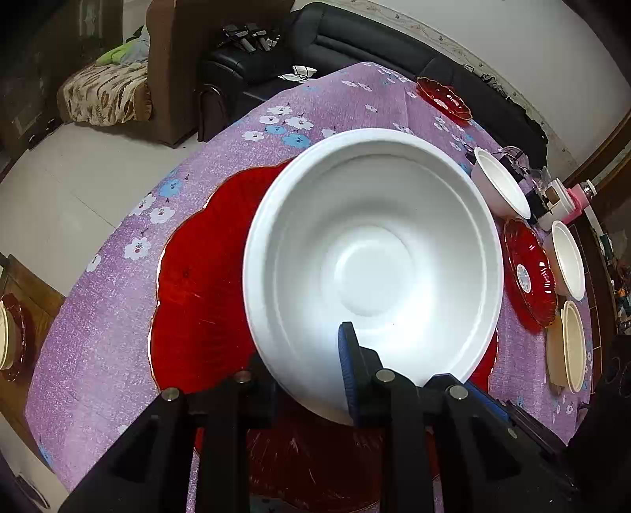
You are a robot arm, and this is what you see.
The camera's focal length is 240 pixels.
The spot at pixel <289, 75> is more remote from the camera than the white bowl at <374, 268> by eighty-five centimetres.
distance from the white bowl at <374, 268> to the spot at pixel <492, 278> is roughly seven centimetres
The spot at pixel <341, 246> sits twelve centimetres from the camera.
